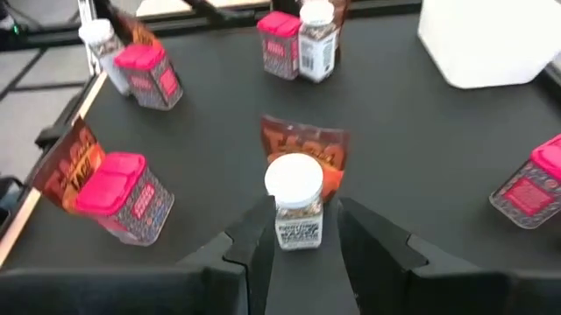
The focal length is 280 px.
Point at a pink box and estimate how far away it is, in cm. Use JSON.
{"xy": [124, 198], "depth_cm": 25.9}
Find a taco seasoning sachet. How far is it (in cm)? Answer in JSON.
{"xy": [289, 136], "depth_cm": 24.2}
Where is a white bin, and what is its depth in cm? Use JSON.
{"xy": [492, 38], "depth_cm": 38.7}
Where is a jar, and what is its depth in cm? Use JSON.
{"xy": [294, 174], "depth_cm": 22.3}
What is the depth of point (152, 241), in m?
0.308
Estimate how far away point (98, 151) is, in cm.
30.1
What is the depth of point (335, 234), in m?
0.300
